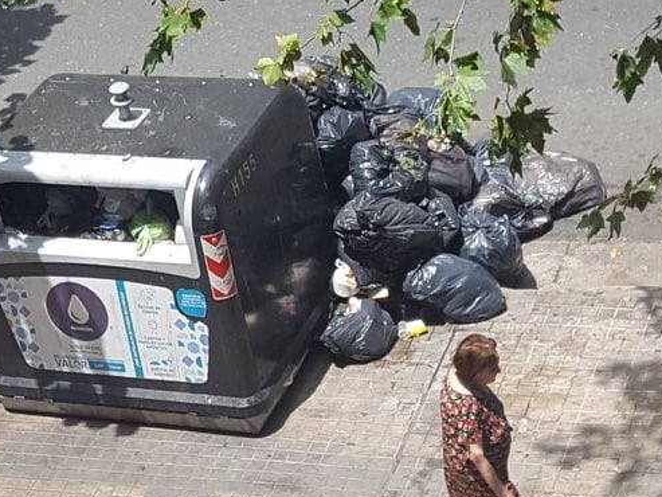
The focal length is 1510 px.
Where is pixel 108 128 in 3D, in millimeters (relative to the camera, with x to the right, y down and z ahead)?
(-1209, -652, 8173)

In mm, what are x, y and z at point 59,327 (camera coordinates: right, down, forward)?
(-1484, 430, 8223)

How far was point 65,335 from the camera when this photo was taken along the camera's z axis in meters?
8.24

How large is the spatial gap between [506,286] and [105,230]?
254cm

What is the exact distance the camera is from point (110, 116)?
831 centimetres

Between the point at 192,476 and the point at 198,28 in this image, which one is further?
the point at 192,476

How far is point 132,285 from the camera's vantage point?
26.0 feet

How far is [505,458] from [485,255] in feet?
8.03

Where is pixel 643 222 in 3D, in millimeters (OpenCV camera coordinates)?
(1996, -167, 9703)

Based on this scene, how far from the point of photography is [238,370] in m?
7.96

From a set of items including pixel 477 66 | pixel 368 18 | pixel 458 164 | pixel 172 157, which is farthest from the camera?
pixel 368 18

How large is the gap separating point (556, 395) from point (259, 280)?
1704 millimetres

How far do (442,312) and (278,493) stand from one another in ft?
5.48

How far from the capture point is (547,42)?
217 inches

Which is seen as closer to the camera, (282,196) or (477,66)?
(477,66)

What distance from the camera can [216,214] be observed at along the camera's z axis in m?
7.59

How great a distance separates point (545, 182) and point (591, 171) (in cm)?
32

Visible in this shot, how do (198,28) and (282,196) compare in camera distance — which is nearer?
(198,28)

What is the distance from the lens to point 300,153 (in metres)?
8.55

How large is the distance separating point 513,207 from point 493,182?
0.70 ft

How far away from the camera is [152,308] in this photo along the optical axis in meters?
7.95

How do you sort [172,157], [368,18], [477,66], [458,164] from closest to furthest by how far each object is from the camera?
[477,66], [172,157], [458,164], [368,18]

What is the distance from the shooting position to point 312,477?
7.82 metres
